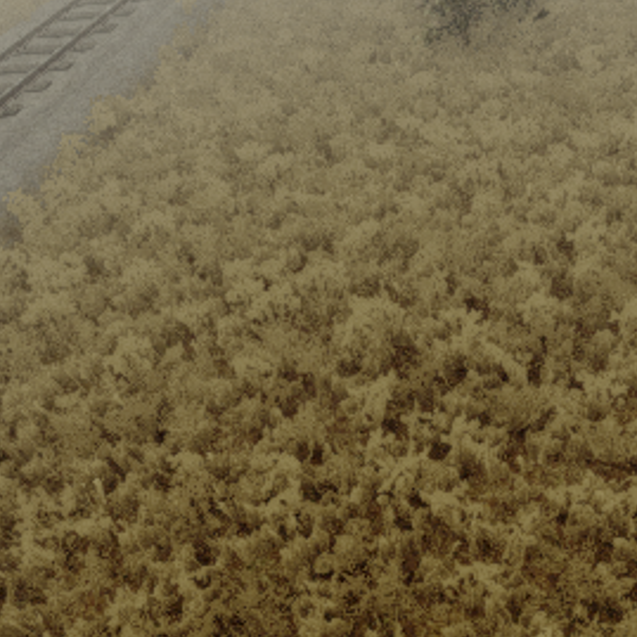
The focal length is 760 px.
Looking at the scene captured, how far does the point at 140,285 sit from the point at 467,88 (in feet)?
22.7

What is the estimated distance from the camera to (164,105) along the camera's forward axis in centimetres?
1565

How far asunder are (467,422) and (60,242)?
705 cm

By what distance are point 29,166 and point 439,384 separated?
9072 millimetres

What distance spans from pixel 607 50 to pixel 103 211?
31.1 feet

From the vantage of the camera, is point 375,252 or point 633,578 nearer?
point 633,578

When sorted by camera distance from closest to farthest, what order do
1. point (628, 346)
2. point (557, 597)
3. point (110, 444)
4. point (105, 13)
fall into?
point (557, 597), point (628, 346), point (110, 444), point (105, 13)

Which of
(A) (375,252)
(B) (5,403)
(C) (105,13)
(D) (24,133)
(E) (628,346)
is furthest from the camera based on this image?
(C) (105,13)

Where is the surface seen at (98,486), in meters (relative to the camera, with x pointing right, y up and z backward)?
(-2.20, -1.70, -8.22)

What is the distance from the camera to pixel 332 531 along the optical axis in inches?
286

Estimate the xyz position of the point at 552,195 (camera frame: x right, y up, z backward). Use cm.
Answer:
(338, 177, -1040)

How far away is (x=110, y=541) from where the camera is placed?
8057 millimetres

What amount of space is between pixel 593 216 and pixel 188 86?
9.34m

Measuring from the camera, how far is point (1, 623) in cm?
741

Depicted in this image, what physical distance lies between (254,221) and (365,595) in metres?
6.93

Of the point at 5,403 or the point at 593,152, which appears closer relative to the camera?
the point at 5,403

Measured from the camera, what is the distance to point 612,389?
7.52 m

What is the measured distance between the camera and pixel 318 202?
38.1 ft

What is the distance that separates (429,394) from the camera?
844 cm

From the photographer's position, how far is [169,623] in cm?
730

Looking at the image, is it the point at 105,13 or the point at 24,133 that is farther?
the point at 105,13

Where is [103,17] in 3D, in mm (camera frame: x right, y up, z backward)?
(-5118, 7355, -18658)

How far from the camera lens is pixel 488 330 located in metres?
8.57
